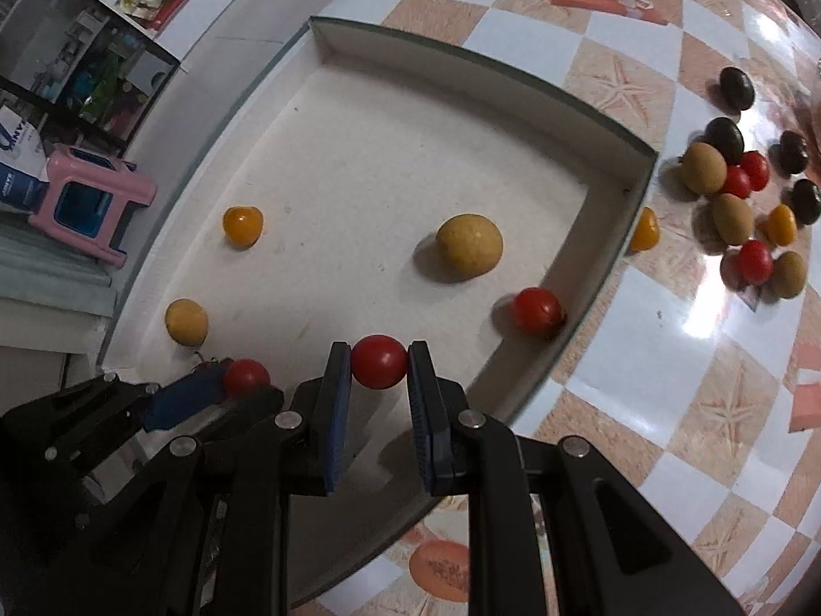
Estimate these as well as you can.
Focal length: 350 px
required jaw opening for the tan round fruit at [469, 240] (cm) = 2.6
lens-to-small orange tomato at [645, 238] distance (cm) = 11.7
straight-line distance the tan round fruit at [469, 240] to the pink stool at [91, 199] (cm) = 150.4
